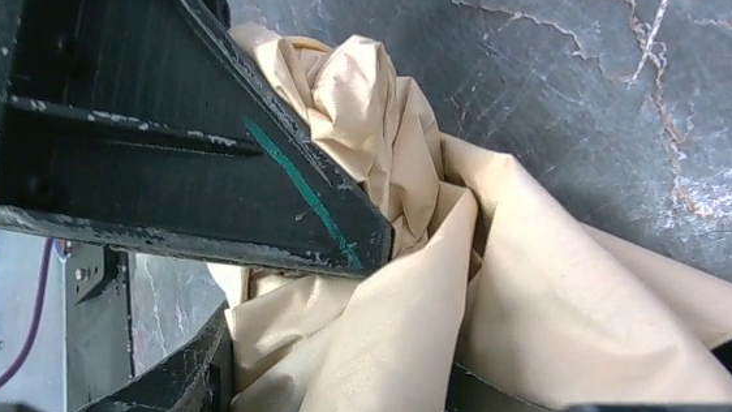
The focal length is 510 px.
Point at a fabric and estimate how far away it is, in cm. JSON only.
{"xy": [560, 312], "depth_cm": 9.7}
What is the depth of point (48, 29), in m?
0.108
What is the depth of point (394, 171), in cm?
11.9
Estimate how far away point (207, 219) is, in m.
0.111
